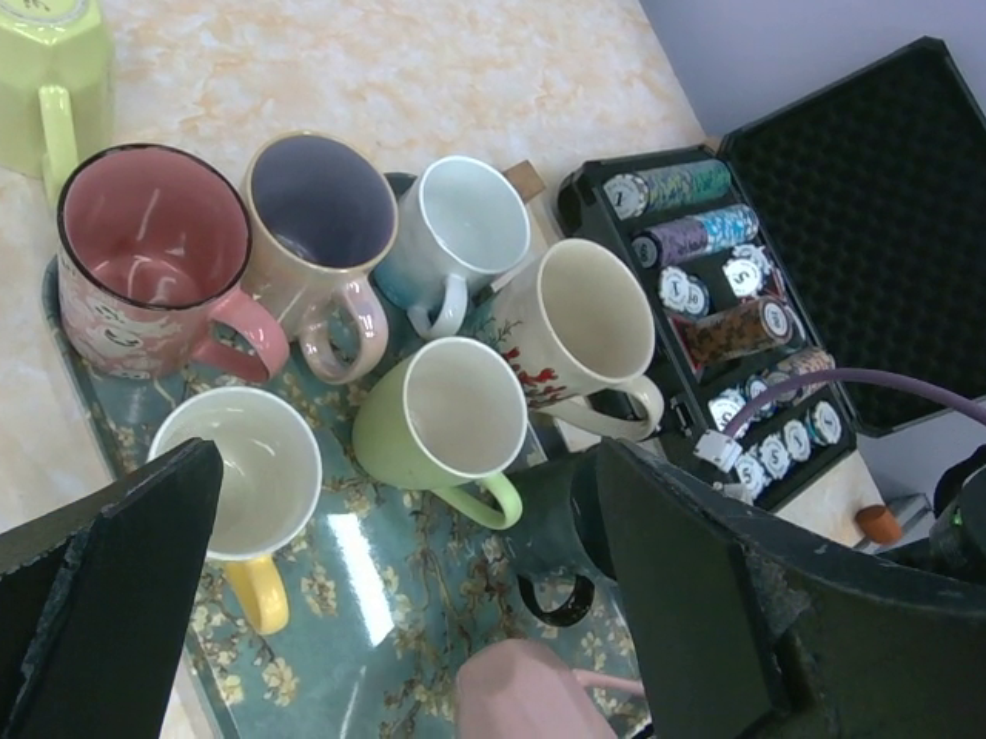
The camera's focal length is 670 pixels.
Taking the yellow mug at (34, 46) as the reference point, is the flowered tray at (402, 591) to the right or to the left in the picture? right
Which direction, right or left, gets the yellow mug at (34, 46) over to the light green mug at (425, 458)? right
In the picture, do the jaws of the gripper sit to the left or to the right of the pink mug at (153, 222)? right
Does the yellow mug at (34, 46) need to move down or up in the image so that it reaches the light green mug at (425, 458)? down
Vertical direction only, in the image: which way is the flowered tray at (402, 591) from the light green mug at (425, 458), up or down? down
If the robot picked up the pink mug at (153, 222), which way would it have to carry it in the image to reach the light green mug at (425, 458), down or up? down
